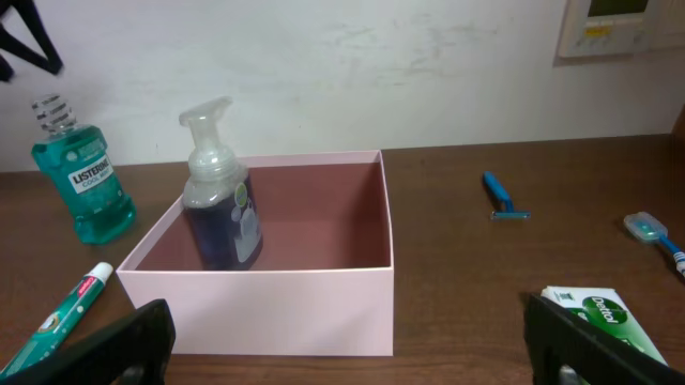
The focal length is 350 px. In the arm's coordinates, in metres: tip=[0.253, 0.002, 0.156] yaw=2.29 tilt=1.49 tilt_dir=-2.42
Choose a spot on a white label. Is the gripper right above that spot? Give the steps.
White label: pixel (91, 175)
Going straight down, the gripper lands: below the image
Offset right in the image ≈ -0.296 m
Offset up in the image ≈ 0.292 m
Image right, in the arm's axes = (cos(yaw), sin(yaw)) = (cos(2.29), sin(2.29)) = (-0.659, 0.752)
Image up, in the arm's axes = (-sin(yaw), cos(yaw)) = (-0.752, -0.659)
Move = offset right × image right + offset up × image up = -0.296 × (-0.659, 0.752) + 0.292 × (-0.752, -0.659) = (-0.025, -0.415) m
New position = tip + move = (0.253, 0.002) + (-0.025, -0.415) = (0.228, -0.413) m
Distance to move = √((-0.025)² + (-0.415)²) = 0.416 m
Lined up (within 0.02 m)? 0.416 ≥ 0.02, so no
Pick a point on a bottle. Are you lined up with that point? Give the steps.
Bottle: pixel (70, 155)
Going straight down, the gripper lands: below the image
Offset right in the image ≈ -0.304 m
Offset up in the image ≈ 0.286 m
Image right, in the arm's axes = (cos(yaw), sin(yaw)) = (cos(2.29), sin(2.29)) = (-0.659, 0.752)
Image up, in the arm's axes = (-sin(yaw), cos(yaw)) = (-0.752, -0.659)
Move = offset right × image right + offset up × image up = -0.304 × (-0.659, 0.752) + 0.286 × (-0.752, -0.659) = (-0.015, -0.417) m
New position = tip + move = (0.253, 0.002) + (-0.015, -0.417) = (0.238, -0.415) m
Distance to move = √((-0.015)² + (-0.417)²) = 0.417 m
Lined up (within 0.02 m)? 0.417 ≥ 0.02, so no
